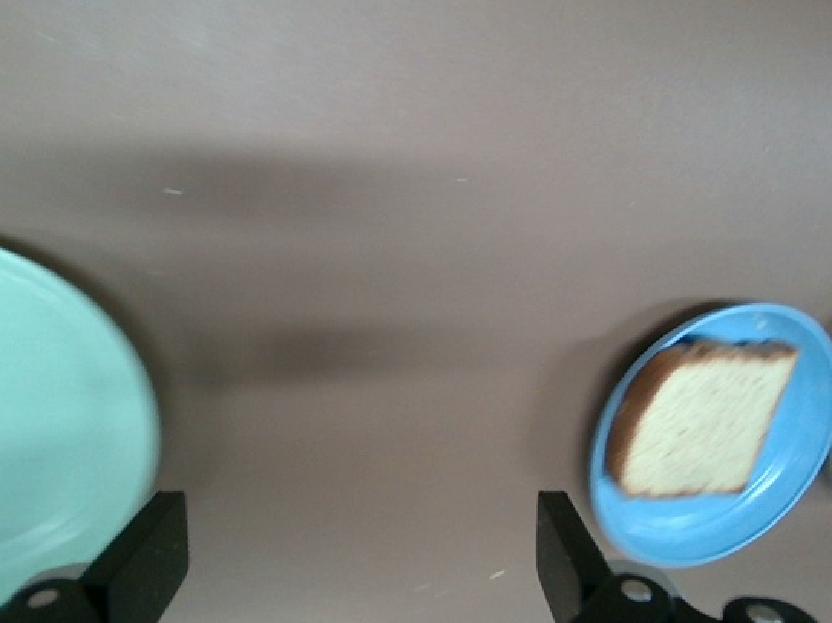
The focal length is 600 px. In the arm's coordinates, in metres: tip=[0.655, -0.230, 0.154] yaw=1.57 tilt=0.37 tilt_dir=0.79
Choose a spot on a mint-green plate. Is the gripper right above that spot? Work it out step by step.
Mint-green plate: pixel (13, 456)
Going straight down, the gripper lands at: (299, 298)
Gap right in the picture ~ -0.146 m
Gap up in the picture ~ -0.061 m
Picture right, in the arm's axes = (cos(yaw), sin(yaw)) = (cos(1.57), sin(1.57)) = (0.001, 1.000)
Picture up, in the arm's axes = (-sin(yaw), cos(yaw)) = (-1.000, 0.001)
Move = gap right * picture right + gap up * picture up = -0.146 * (0.001, 1.000) + (-0.061) * (-1.000, 0.001) = (0.061, -0.146) m
Target = tip + move = (0.655, -0.230) + (0.061, -0.146) = (0.716, -0.376) m
Distance to move = sqrt(0.061**2 + (-0.146)**2) = 0.158 m
Lined up (within 0.02 m)? 0.158 >= 0.02, so no
